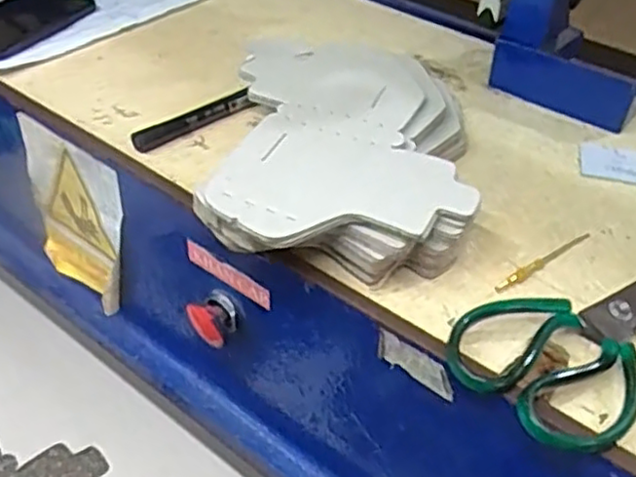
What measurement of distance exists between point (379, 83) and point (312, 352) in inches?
9.02

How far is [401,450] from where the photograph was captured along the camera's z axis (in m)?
0.462

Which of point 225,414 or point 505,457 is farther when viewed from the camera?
point 225,414

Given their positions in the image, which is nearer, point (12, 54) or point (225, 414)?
point (225, 414)

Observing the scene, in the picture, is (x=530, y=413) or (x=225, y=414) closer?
(x=530, y=413)

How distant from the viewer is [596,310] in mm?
417

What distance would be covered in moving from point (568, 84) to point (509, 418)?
38.4 centimetres

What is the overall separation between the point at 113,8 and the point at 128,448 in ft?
1.504

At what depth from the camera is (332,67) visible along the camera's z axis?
1.900ft

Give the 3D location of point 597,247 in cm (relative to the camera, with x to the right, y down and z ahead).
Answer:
(20.1, 0.6, 48.4)

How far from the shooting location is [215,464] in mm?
671

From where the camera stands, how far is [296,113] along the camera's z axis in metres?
0.503

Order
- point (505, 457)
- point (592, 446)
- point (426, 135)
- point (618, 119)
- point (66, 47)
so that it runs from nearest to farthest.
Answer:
point (592, 446)
point (505, 457)
point (426, 135)
point (618, 119)
point (66, 47)

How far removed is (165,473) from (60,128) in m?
0.344

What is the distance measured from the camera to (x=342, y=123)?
1.656ft

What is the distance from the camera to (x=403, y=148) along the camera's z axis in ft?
1.606

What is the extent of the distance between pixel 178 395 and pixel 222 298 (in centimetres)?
14.7

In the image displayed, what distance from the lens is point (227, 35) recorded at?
725 mm

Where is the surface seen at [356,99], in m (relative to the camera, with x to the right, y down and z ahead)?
(0.031, -0.109, 0.533)

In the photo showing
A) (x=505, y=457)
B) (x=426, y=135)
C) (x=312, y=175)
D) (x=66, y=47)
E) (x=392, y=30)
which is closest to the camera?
(x=505, y=457)

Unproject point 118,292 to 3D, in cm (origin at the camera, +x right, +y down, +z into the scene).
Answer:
(-17.6, 4.7, 60.3)

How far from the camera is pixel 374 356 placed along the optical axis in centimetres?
42.1

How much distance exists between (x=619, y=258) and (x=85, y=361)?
55.4 cm
